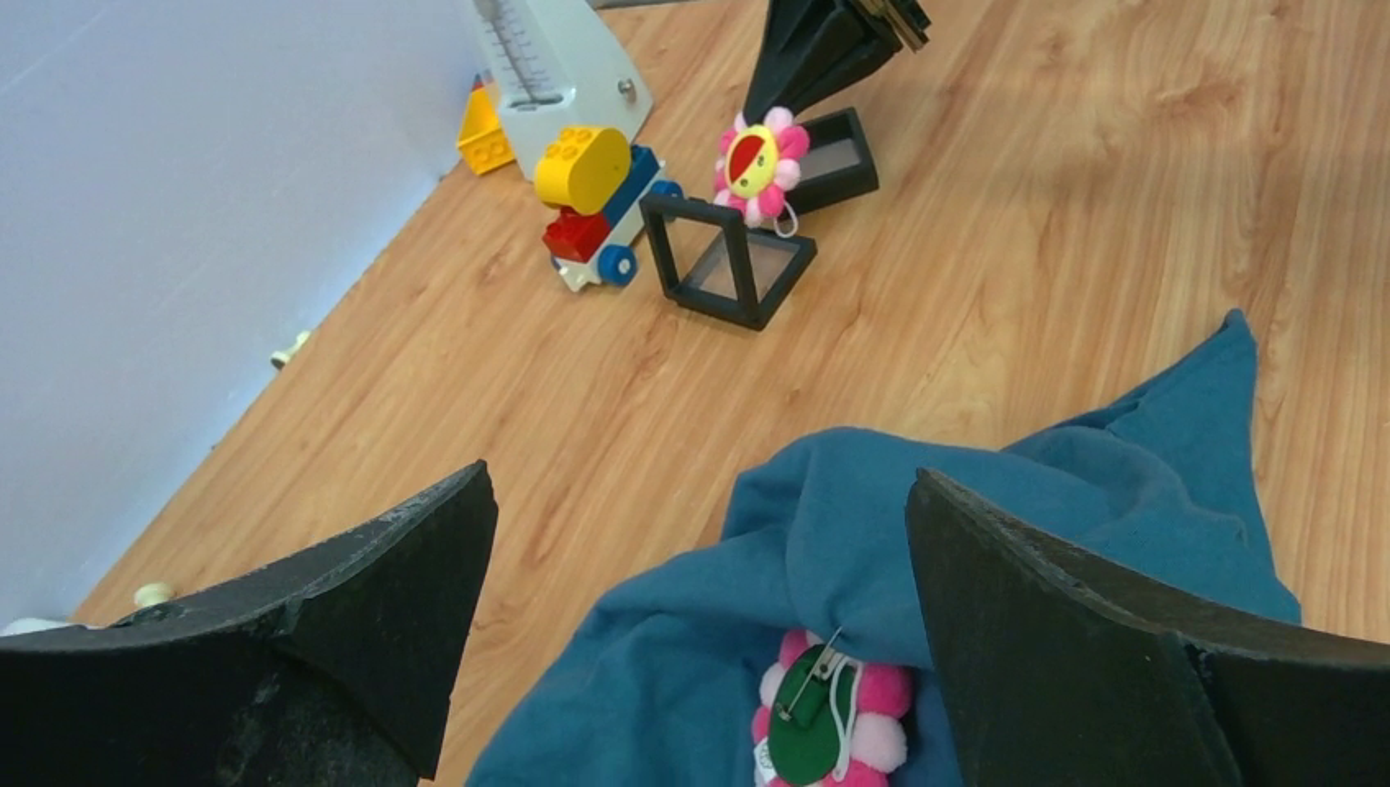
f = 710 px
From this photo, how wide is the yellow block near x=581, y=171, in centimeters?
4.8 cm
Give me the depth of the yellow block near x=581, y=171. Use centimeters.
44.7 cm
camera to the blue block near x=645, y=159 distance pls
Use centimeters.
49.1 cm
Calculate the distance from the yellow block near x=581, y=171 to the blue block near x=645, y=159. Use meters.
0.061 m
